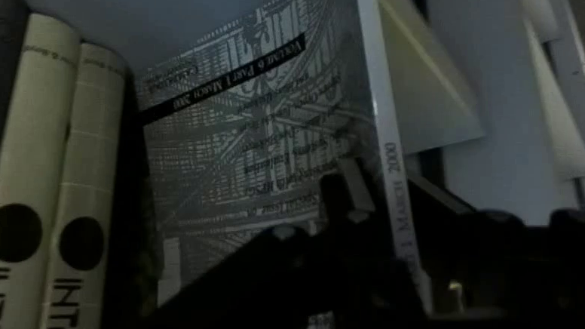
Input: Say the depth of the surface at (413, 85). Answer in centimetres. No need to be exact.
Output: 28
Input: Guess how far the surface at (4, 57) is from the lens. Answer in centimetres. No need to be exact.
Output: 21
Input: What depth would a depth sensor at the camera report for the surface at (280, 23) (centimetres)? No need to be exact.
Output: 22
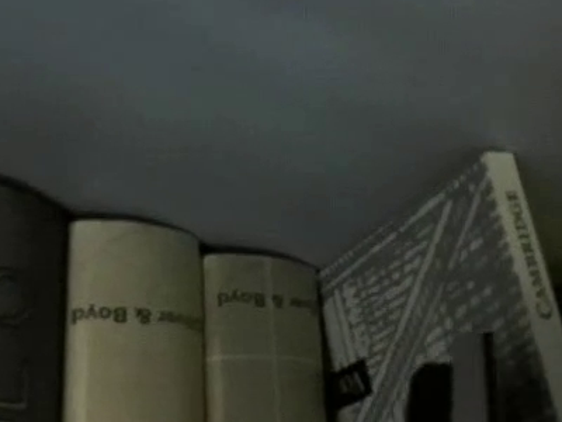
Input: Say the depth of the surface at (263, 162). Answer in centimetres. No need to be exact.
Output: 17
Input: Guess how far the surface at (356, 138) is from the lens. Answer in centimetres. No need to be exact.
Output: 16
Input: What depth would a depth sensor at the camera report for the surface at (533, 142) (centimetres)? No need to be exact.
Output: 16
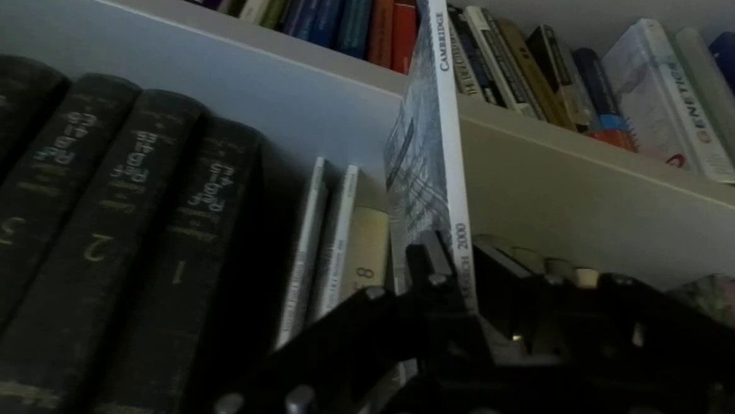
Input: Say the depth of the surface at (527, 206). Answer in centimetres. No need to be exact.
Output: 37
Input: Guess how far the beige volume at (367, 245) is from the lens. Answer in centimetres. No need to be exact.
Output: 38
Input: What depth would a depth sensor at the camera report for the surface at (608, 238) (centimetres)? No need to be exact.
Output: 38
